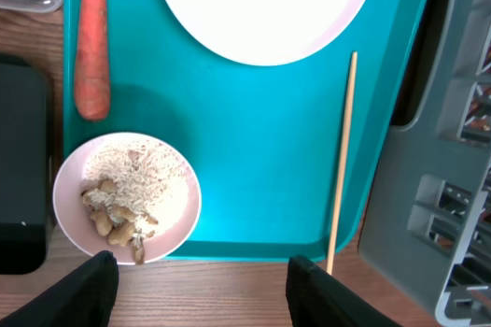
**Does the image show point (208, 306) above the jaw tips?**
No.

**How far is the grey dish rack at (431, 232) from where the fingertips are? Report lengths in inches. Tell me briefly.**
The grey dish rack at (431, 232) is 10.7in away.

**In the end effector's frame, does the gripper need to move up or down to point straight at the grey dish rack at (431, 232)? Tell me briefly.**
The gripper should go down.

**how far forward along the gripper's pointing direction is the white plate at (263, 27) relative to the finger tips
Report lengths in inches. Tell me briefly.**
Estimated 8.6in.

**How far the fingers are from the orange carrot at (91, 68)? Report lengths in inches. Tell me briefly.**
Close to 7.7in.

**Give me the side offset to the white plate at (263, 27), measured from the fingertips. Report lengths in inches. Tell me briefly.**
Should be 2.1in to the right.

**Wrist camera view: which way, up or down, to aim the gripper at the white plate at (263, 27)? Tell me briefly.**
Shift up.

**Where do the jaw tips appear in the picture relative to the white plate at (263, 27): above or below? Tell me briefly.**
In the picture, the jaw tips are below the white plate at (263, 27).

